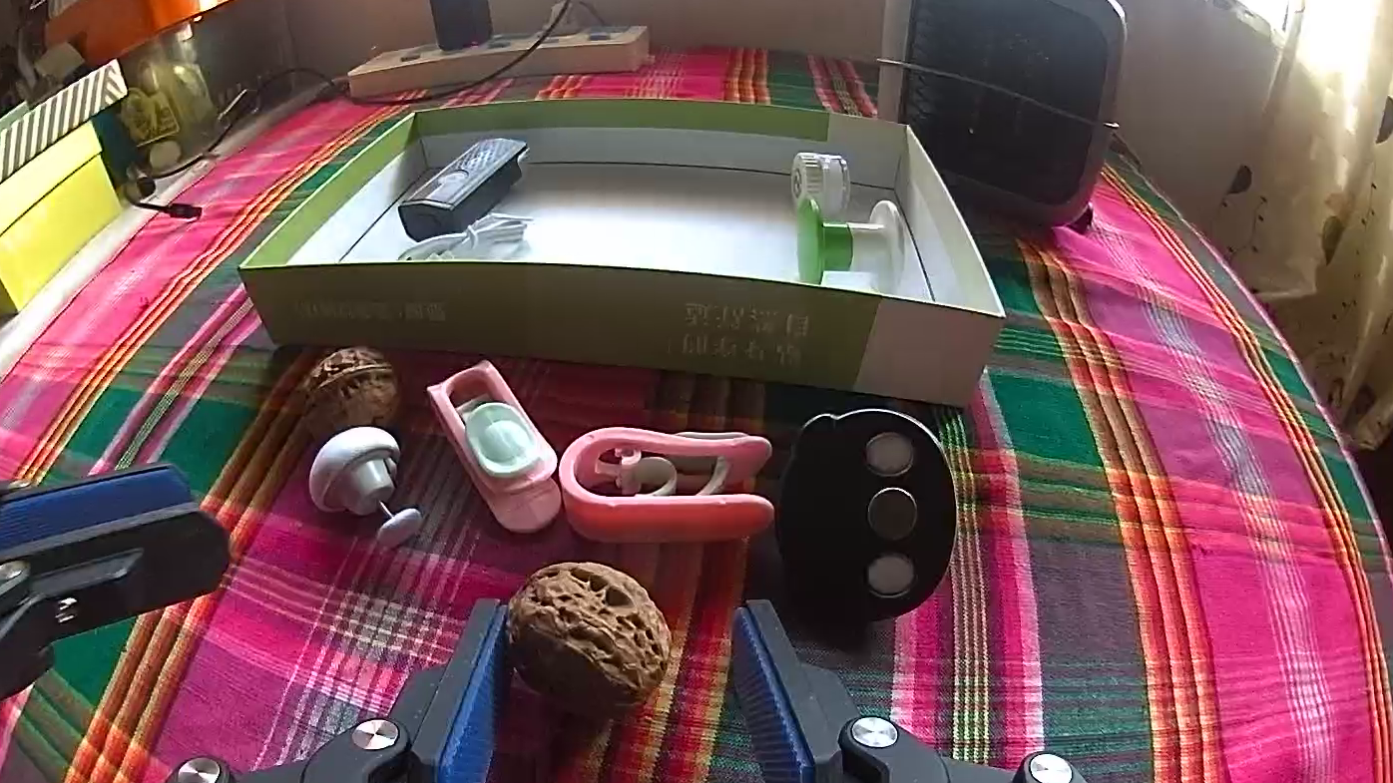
In a per-half count of items, which half's total, left or right, does the dark remote not add to? right
Is the horizontal gap from the dark remote to the right edge bigger than half the image width? yes
A robot must reject the incorrect claim about distance to the camera. Which does it reject: the dark remote is nearer or the walnut is nearer? the dark remote is nearer
